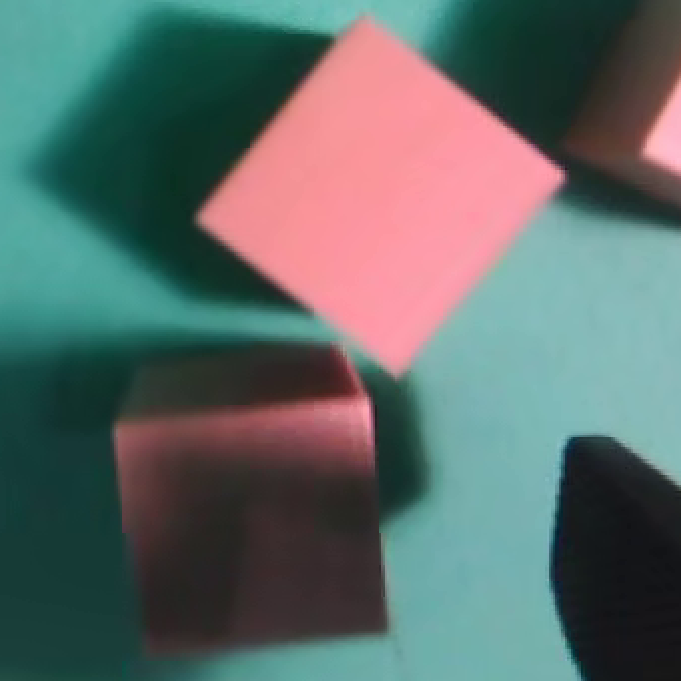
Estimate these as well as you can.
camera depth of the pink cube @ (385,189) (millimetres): 113
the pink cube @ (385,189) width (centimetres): 3.0
